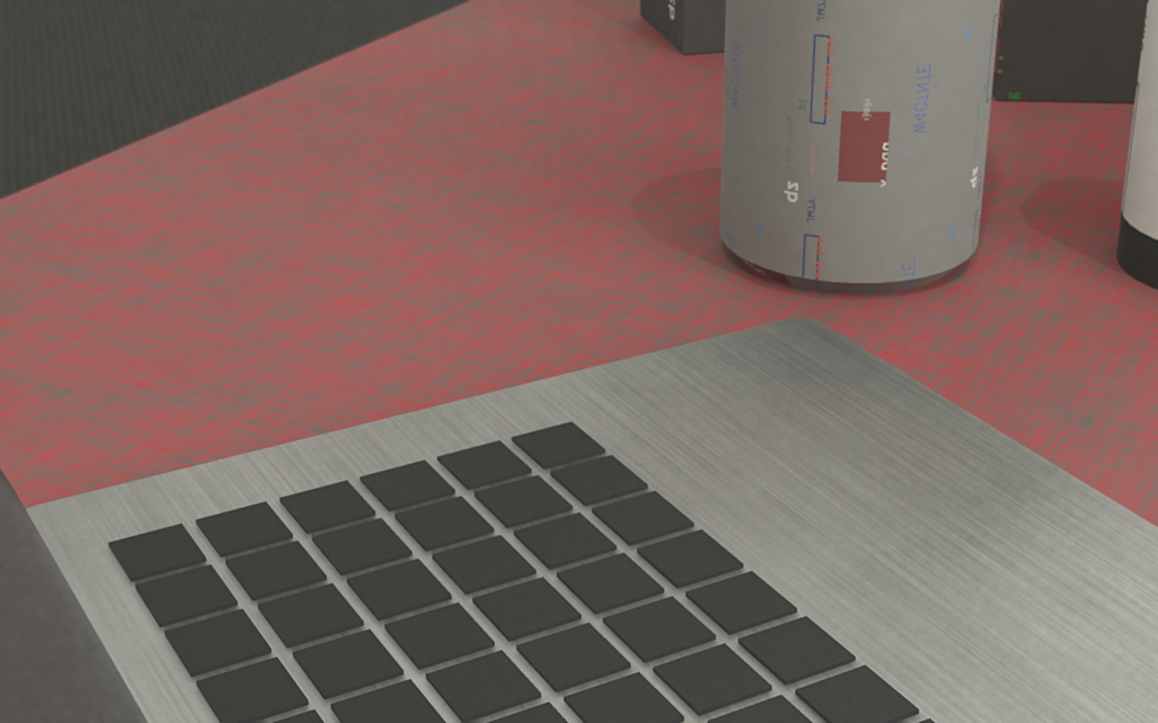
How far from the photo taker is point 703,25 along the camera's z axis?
0.753m

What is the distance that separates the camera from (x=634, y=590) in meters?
0.372

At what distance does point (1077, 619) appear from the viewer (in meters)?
0.364

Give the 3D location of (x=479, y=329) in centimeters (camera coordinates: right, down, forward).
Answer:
(-2.8, -0.9, 51.7)

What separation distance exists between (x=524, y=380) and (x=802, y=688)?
165 mm

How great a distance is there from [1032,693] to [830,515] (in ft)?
0.233

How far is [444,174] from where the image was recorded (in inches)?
24.84

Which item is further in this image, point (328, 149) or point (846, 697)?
point (328, 149)

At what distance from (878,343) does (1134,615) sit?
155 mm

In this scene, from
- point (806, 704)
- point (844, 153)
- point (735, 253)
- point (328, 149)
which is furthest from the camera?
point (328, 149)

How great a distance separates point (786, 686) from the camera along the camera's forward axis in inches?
13.56

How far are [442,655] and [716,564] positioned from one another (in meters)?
0.063

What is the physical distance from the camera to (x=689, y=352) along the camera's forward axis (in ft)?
1.558

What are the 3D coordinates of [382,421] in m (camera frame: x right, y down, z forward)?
(-0.047, 0.014, 0.441)

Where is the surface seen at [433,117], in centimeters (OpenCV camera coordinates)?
(-5.4, -9.0, 68.7)

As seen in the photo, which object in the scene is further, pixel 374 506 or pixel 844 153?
pixel 844 153

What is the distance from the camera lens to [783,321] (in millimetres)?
492

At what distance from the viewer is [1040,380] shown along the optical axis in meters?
0.486

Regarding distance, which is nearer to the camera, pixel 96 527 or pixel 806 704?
pixel 806 704

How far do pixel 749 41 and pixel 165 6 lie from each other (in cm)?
407.7

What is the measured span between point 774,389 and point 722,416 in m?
0.019

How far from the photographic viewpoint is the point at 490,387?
48.5 centimetres

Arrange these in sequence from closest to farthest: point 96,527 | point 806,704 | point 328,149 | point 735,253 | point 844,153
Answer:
point 806,704 < point 96,527 < point 844,153 < point 735,253 < point 328,149
